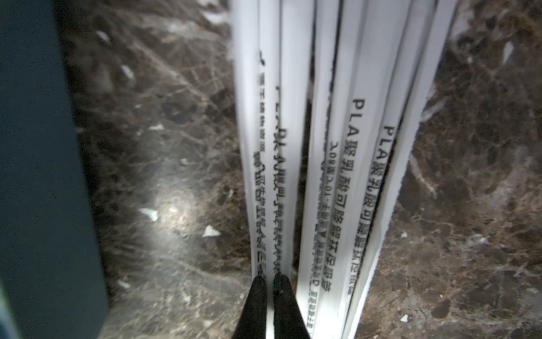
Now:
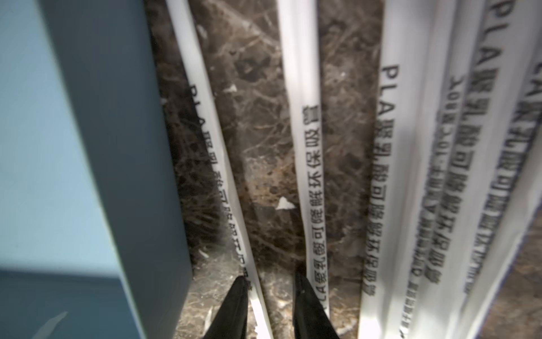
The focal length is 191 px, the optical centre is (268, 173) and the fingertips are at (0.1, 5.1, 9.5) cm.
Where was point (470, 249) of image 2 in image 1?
[350, 262]
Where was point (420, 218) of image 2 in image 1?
[315, 241]
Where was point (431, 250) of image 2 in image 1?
[324, 266]
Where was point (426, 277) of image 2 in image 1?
[322, 287]
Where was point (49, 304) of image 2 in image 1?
out of view
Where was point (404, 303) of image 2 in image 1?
[308, 308]
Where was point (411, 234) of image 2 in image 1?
[310, 253]
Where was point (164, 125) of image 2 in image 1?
[79, 154]
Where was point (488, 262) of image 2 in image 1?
[362, 270]
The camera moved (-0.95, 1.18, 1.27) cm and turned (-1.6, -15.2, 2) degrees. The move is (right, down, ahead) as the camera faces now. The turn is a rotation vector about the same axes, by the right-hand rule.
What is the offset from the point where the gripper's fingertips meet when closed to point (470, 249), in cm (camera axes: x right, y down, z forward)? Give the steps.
Same point in image 1: (350, 262)
Lens distortion: small
Corrected for the turn = (350, 262) rotated by (1.6, 15.2, -2) degrees = (422, 266)
Parallax in x = 422 - 470 = -48 px
Pixels from centre = 422 - 268 = 154 px
Depth = (focal length * move right - pixels from centre * move ahead) / parallax = (191 * (-0.95) - 154 * 1.27) / (-48) = (-181.45 - 195.58) / (-48) = -377.03 / (-48) = 7.9 cm
Right of the camera ≈ 8.5 cm
Down from the camera ≈ 2.9 cm
Offset = (right, down, depth) - fingertips = (8.5, 2.9, 7.9) - (0.1, 5.1, 9.5) = (8.4, -2.2, -1.6) cm
Is that point where the fingertips would close? no
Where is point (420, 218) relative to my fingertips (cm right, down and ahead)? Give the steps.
Same point in image 1: (315, 241)
Lens distortion: small
Corrected for the turn = (315, 241) rotated by (1.6, 15.2, -2) degrees = (376, 239)
Parallax in x = 376 - 420 = -44 px
Pixels from centre = 376 - 268 = 108 px
Depth = (focal length * move right - pixels from centre * move ahead) / parallax = (191 * (-0.95) - 108 * 1.27) / (-44) = (-181.45 - 137.16) / (-44) = -318.61 / (-44) = 7.2 cm
Right of the camera = (x - centre x) * depth / focal length = (420 - 268) * 7.2 / 191 = 5.7 cm
Down from the camera = (y - centre y) * depth / focal length = (218 - 173) * 7.2 / 191 = 1.7 cm
Offset = (right, down, depth) - fingertips = (5.7, 1.7, 7.2) - (0.1, 5.1, 9.5) = (5.6, -3.4, -2.3) cm
Is that point where the fingertips would close? no
